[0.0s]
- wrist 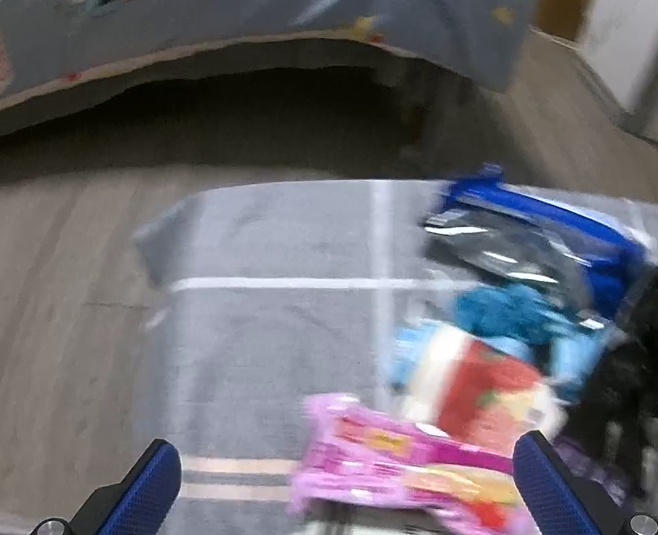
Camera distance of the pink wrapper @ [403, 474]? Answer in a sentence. Measured from the camera, the pink wrapper @ [403, 474] is 0.158m away.
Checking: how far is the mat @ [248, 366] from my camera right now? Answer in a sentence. The distance between the lens and the mat @ [248, 366] is 0.235m.
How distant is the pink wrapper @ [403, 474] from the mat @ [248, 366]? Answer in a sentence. Between the mat @ [248, 366] and the pink wrapper @ [403, 474], the distance is 0.114m.
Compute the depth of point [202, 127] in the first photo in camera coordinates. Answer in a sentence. Measured from the camera, point [202, 127] in the first photo is 0.770m away.
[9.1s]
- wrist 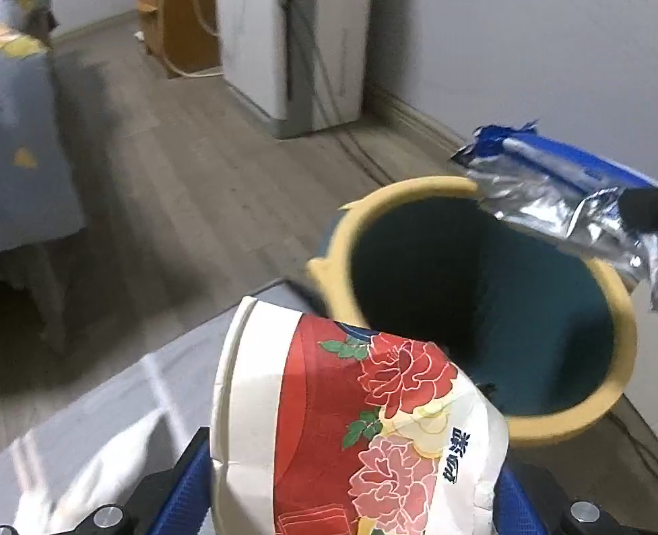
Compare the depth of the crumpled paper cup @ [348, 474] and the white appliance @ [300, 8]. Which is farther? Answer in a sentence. Of the crumpled paper cup @ [348, 474] and the white appliance @ [300, 8], the one with the larger depth is the white appliance.
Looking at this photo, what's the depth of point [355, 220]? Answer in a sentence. The depth of point [355, 220] is 0.333m.
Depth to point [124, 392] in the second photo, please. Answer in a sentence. The scene depth at point [124, 392] in the second photo is 0.262m.
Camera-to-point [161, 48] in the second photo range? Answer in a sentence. Point [161, 48] in the second photo sits 1.229m from the camera.
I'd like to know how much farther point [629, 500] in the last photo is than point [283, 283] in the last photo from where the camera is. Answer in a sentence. From the camera, point [629, 500] in the last photo is more distant than point [283, 283] in the last photo by 0.053m.
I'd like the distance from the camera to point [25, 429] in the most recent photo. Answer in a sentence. The distance from the camera to point [25, 429] in the most recent photo is 0.449m.
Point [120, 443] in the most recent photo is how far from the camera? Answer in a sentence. Point [120, 443] in the most recent photo appears at a camera distance of 0.215m.
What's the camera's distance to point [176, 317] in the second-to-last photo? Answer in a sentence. Point [176, 317] in the second-to-last photo sits 0.254m from the camera.
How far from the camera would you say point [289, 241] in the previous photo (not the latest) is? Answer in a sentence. Point [289, 241] in the previous photo (not the latest) lies at roughly 0.290m from the camera.
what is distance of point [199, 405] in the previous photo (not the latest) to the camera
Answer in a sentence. Measured from the camera, point [199, 405] in the previous photo (not the latest) is 0.218m away.
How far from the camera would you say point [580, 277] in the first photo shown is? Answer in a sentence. The z-distance from the camera to point [580, 277] in the first photo shown is 0.205m.
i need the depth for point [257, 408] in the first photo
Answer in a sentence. The scene depth at point [257, 408] in the first photo is 0.219m.
